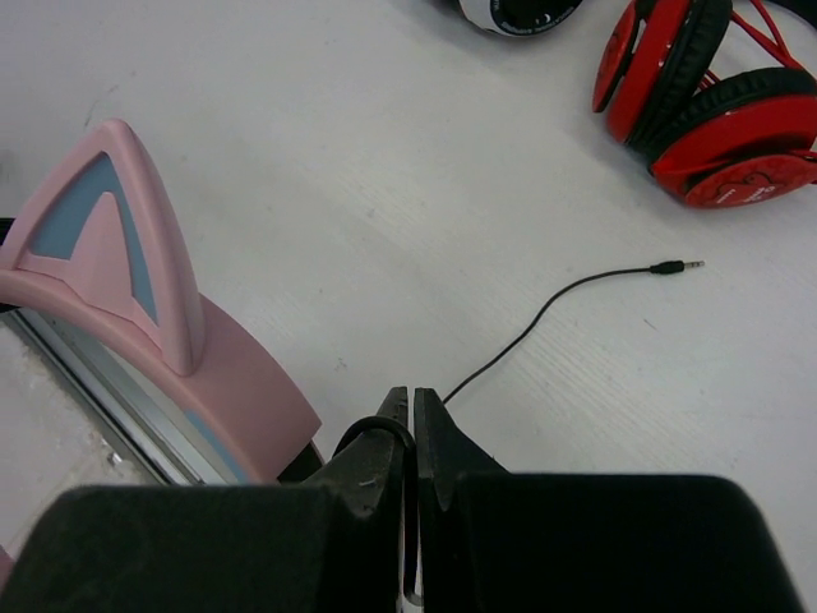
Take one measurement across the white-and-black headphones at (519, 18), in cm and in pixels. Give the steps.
Physical size ≈ 6.5 cm
Edges: (467, 18), (566, 18)
Apparent size = 566 - 467 = 99 px
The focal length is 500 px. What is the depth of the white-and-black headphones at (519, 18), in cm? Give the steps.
Distance from the camera = focal length * physical size / apparent size = 500 * 6.5 / 99 = 32.8 cm
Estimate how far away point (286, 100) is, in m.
0.382
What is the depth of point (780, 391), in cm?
30.6
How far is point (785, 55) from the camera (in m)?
0.276
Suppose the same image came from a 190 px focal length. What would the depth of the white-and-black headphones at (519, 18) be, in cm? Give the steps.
Distance from the camera = focal length * physical size / apparent size = 190 * 6.5 / 99 = 12.5 cm
